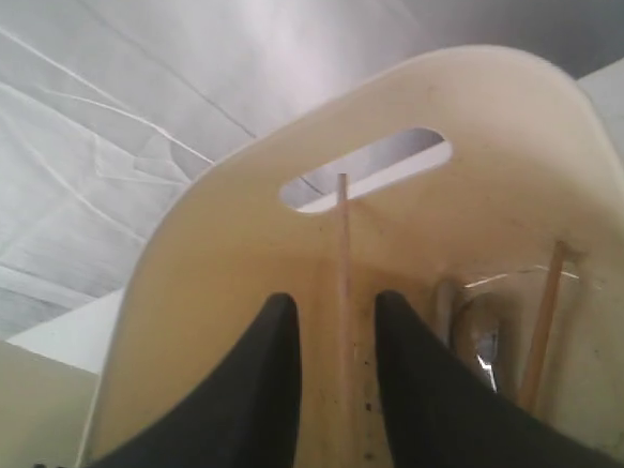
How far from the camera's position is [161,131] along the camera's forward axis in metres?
0.427

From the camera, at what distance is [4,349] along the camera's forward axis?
1.106 ft

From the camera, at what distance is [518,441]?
68mm

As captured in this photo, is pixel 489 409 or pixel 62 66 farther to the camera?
pixel 62 66

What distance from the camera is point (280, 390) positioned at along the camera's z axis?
0.361 ft

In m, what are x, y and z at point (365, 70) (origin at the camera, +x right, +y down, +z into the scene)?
(0.037, -0.114, 0.360)

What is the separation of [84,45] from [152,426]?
346mm

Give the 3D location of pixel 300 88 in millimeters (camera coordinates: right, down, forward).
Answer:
(-9, -106, 378)

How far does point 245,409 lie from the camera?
0.080 metres

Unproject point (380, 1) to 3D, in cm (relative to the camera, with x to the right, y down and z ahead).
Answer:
(4.2, -14.2, 31.5)

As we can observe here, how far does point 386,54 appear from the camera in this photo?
13.65 inches

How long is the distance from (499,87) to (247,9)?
0.225 meters

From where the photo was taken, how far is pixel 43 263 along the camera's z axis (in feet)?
1.907

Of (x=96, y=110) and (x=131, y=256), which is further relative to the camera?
(x=131, y=256)

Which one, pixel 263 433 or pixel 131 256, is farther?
pixel 131 256

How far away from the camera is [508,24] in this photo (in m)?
0.327

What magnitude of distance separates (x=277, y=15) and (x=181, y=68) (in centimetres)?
8.6

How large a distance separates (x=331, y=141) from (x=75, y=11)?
0.243 metres

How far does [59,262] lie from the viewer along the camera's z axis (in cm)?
58.0

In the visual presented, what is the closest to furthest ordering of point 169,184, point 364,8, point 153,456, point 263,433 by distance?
point 153,456 → point 263,433 → point 364,8 → point 169,184

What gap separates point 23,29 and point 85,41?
0.038 metres

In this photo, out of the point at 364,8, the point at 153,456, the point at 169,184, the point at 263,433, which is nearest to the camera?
the point at 153,456

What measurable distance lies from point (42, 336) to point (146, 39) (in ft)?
1.041
